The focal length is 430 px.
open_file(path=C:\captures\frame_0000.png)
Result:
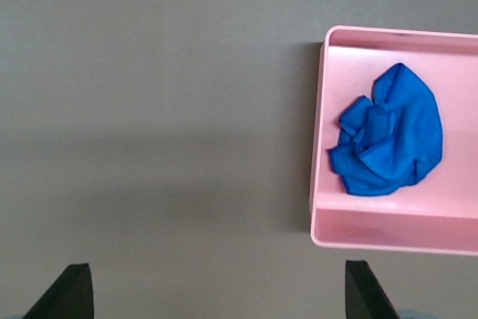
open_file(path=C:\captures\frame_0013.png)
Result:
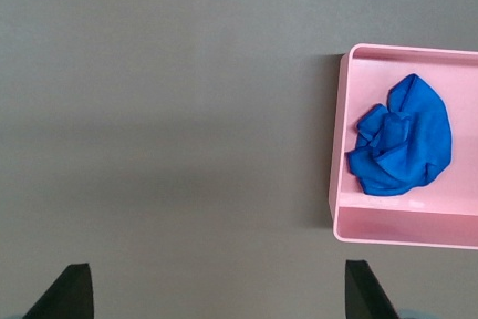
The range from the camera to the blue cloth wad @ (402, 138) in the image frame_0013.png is 57.9 cm.
